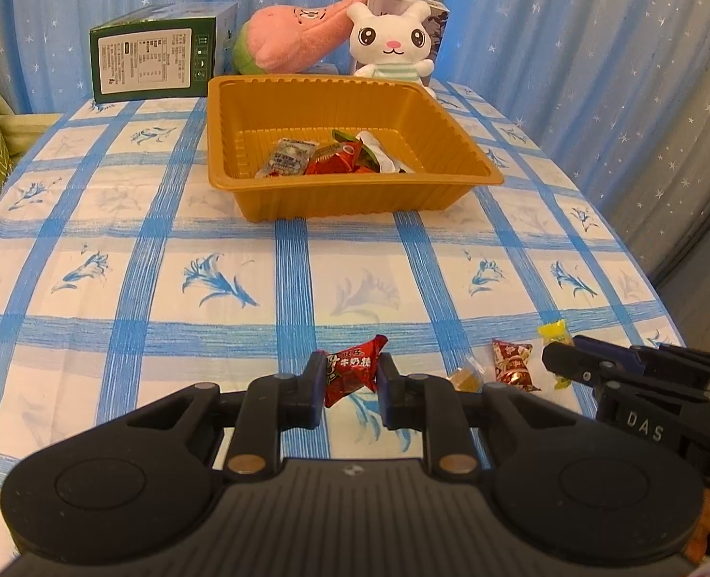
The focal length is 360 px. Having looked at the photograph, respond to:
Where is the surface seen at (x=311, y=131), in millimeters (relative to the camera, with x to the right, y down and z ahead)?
(-54, -193, 412)

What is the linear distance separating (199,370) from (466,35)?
2.801 feet

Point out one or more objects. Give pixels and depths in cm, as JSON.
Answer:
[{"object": "green box", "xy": [155, 54], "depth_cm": 37.3}, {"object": "orange plastic tray", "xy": [343, 199], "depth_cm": 30.5}, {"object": "white rabbit plush", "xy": [391, 40], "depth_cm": 42.3}, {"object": "small amber candy", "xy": [466, 378], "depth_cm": 23.5}, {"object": "red wrapped candy", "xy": [350, 371], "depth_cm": 14.9}, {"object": "pink plush", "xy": [290, 35], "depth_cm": 44.8}]

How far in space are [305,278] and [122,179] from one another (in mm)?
230

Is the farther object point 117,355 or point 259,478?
point 117,355

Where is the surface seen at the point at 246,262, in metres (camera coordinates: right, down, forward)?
(-0.085, -0.020, 0.276)

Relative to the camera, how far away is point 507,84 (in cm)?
71.0

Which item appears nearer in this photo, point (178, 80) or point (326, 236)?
point (326, 236)

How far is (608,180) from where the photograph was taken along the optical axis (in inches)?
34.55

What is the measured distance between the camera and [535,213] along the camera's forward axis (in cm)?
41.3

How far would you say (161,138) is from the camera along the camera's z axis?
357mm

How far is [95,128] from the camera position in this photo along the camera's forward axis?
0.354m

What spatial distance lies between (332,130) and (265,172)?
0.147 meters

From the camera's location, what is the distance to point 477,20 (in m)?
0.621

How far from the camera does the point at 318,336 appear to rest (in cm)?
24.8

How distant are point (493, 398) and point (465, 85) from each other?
86.4 cm

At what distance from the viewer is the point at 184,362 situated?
214 millimetres

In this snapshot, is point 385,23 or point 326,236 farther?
point 385,23
